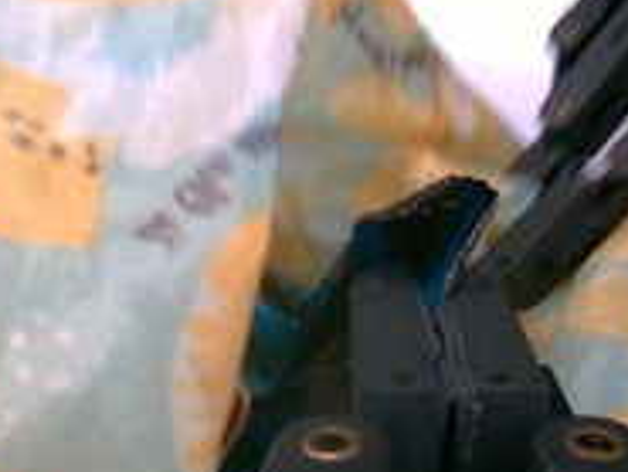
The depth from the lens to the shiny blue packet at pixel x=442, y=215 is 116 mm.
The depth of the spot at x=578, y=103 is 190 mm.
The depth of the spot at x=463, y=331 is 91 mm.
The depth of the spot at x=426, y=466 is 78 mm.
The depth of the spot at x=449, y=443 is 82 mm.
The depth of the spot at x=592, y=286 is 178 mm.
